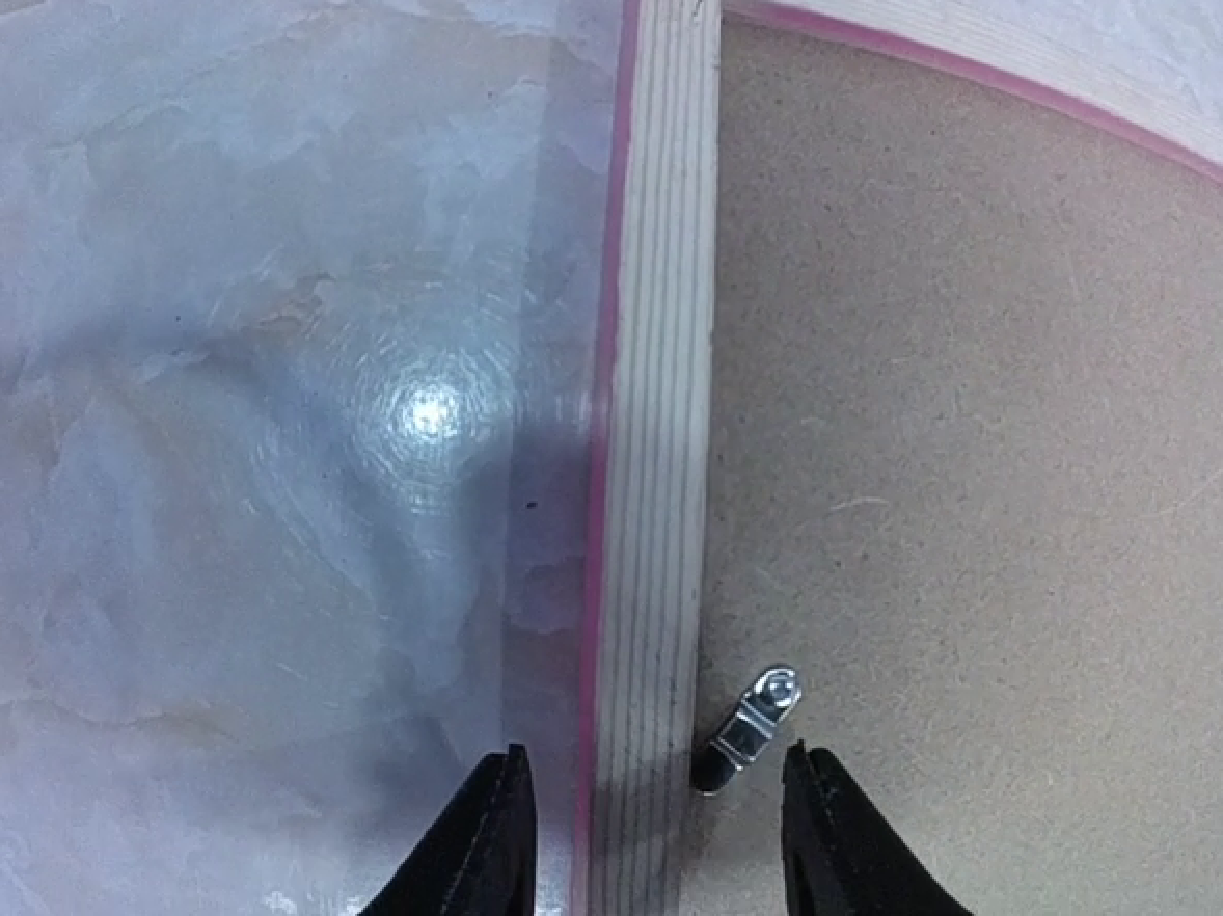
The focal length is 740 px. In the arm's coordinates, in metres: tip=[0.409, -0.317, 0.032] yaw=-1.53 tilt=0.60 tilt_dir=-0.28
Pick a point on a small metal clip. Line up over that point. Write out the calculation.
Small metal clip: pixel (750, 728)
Where the gripper would land: (651, 776)
Gap right in the picture ≈ 0.018 m
Gap up in the picture ≈ 0.003 m
Picture right, in the arm's axes = (cos(yaw), sin(yaw)) = (cos(-1.53), sin(-1.53)) = (0.041, -0.999)
Picture up, in the arm's axes = (-sin(yaw), cos(yaw)) = (0.999, 0.041)
Move = gap right × picture right + gap up × picture up = 0.018 × (0.041, -0.999) + 0.003 × (0.999, 0.041) = (0.004, -0.018) m
Target = tip + move = (0.409, -0.317) + (0.004, -0.018) = (0.413, -0.335) m
Distance to move = √(0.004² + (-0.018)²) = 0.018 m
Lined up to begin with (within 0.02 m)? 0.018 < 0.02, so yes
